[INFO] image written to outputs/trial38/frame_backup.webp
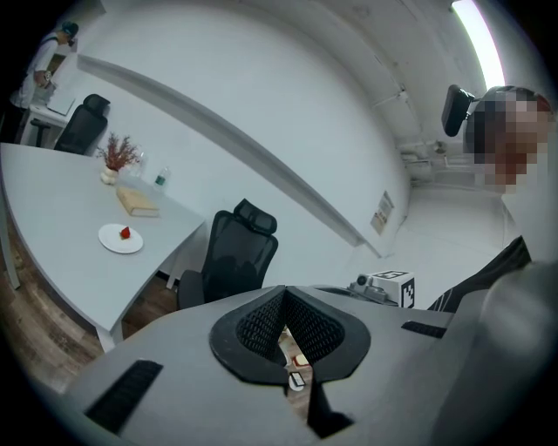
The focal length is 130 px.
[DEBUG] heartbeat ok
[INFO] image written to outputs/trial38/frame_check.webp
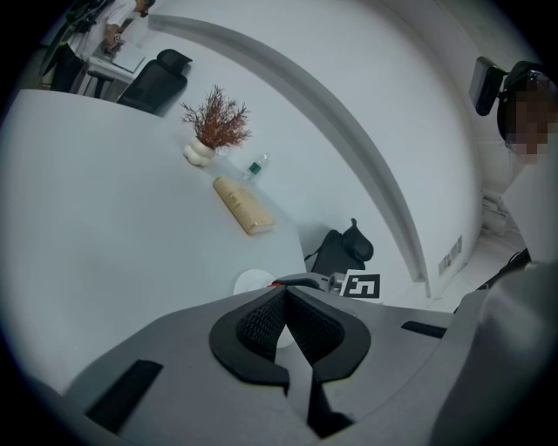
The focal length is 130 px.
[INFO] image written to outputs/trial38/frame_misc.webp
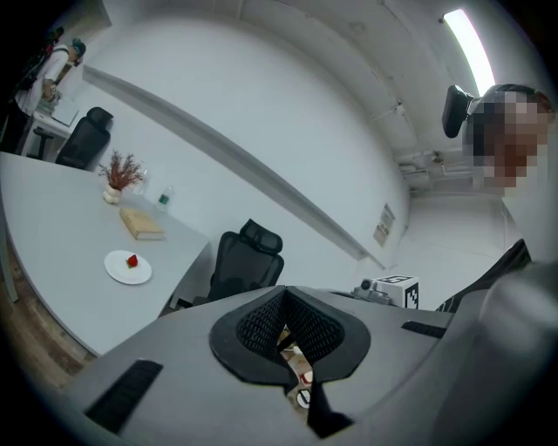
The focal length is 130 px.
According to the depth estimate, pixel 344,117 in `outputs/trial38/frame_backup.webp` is 1.08m from the camera.
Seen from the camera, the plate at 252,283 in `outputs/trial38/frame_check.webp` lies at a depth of 0.23m.
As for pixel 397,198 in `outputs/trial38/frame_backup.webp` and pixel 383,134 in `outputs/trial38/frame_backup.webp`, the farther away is pixel 397,198 in `outputs/trial38/frame_backup.webp`.
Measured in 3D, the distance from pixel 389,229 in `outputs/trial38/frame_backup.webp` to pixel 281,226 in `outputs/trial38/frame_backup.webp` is 1.85m.
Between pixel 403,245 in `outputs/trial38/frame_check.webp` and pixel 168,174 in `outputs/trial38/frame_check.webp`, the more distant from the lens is pixel 403,245 in `outputs/trial38/frame_check.webp`.
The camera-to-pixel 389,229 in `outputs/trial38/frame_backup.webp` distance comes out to 1.80m.
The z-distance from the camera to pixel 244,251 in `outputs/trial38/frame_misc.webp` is 0.87m.
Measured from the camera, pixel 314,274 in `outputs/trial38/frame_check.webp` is 0.26m away.
